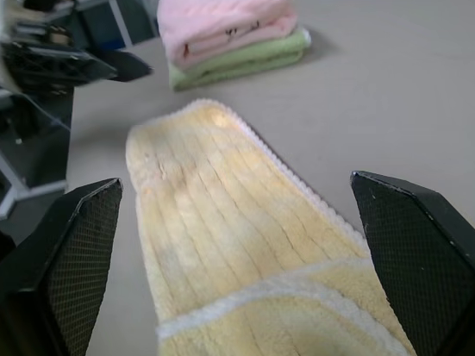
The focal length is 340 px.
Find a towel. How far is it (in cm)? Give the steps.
Position in the image: (219, 218)
Endpoints: (145, 263), (353, 229)
Size in the image = sqrt((353 - 145)^2 + (263 - 229)^2) = 211 px
Physical size ≈ 13.1 cm
Depth = focal length * physical size / size in the image = 340 * 13.1 / 211 = 21.1 cm
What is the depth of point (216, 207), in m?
0.239
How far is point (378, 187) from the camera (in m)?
0.087
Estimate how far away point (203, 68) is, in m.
0.421
